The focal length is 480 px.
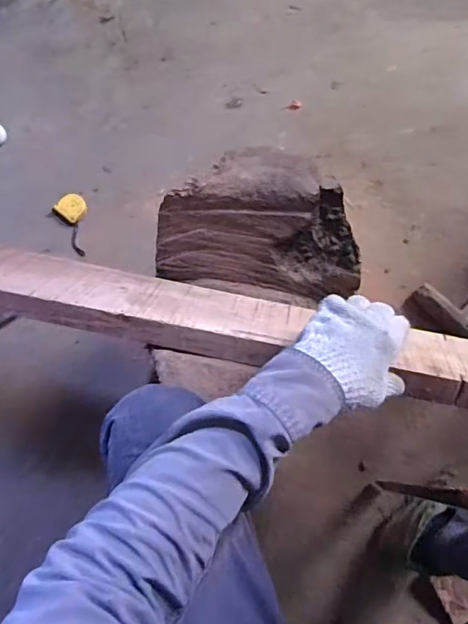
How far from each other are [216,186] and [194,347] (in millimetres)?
208

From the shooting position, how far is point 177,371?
571mm

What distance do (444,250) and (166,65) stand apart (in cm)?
78.2

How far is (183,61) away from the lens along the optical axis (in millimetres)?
1174

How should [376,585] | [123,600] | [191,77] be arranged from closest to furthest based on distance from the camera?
[123,600] → [376,585] → [191,77]

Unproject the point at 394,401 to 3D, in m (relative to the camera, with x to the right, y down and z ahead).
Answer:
(0.320, 0.179, 0.953)

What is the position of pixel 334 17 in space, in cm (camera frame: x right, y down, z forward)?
(24.6, -71.8, 116.6)

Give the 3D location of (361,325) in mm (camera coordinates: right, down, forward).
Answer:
(125, 13, 466)

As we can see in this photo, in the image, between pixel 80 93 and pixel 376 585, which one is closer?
pixel 376 585

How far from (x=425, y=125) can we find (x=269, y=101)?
1.217 ft

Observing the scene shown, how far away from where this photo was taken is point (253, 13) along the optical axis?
1218mm

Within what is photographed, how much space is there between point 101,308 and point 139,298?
0.172ft

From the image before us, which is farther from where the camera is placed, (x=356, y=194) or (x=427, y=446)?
(x=356, y=194)

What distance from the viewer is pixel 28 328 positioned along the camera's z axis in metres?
0.944

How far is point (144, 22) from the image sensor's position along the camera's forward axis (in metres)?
1.200

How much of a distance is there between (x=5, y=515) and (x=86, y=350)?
1.093 feet

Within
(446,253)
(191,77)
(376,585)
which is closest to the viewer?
(376,585)

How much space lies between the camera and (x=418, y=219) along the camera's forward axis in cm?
104.8

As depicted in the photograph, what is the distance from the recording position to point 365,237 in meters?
1.028

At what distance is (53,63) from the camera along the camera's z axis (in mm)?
1227

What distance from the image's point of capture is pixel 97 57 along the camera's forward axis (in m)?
1.172

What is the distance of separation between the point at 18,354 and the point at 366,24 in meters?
1.109
